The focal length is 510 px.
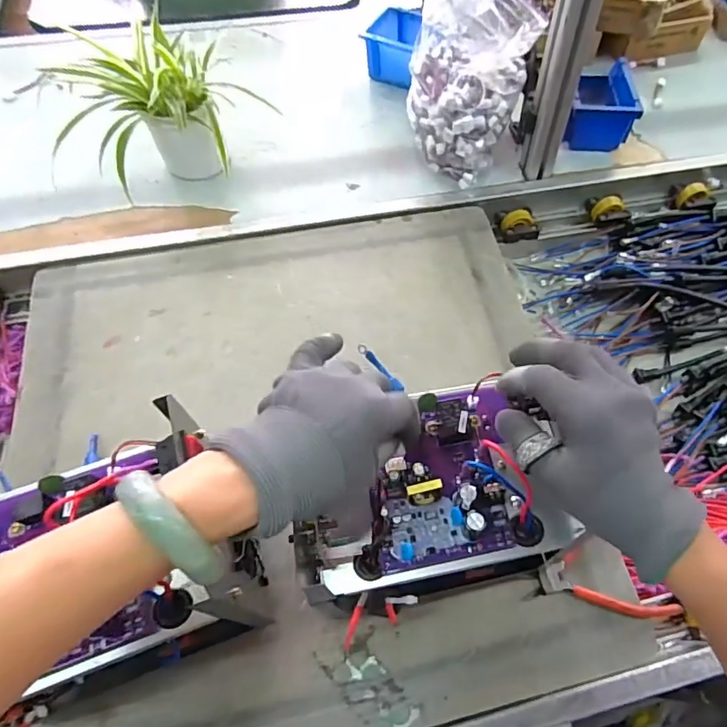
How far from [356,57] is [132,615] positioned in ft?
3.062

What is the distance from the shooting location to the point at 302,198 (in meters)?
0.756

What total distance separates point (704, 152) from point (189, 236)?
79.6 centimetres

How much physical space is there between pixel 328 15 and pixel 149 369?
0.797m

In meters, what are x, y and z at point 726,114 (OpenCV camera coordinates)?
(0.662, -0.450, 0.862)

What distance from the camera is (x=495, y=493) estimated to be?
0.362 metres

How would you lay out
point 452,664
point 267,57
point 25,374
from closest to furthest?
1. point 452,664
2. point 25,374
3. point 267,57

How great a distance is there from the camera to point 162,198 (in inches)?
30.56

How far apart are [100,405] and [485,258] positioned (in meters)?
0.497

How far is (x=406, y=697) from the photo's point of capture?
0.436m

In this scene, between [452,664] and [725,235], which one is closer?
[452,664]

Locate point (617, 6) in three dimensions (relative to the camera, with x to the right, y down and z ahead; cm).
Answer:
(41.7, -57.7, 80.3)

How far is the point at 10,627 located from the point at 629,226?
0.798m

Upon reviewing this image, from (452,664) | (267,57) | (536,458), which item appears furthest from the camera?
(267,57)

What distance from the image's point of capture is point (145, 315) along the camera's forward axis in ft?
2.222

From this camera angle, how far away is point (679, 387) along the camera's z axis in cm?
60.1

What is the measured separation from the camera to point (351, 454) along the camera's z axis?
29.5cm

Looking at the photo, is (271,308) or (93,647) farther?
(271,308)

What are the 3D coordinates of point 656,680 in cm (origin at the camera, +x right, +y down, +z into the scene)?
(25.9, 27.9, 40.6)

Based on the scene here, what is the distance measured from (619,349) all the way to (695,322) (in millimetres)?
121

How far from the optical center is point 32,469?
1.906 feet

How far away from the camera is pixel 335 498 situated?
292 mm

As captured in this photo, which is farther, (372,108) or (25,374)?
(372,108)
